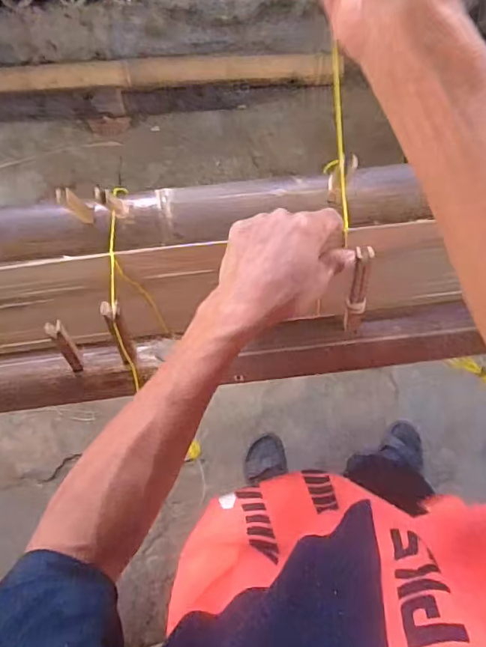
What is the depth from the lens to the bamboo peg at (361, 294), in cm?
38.9
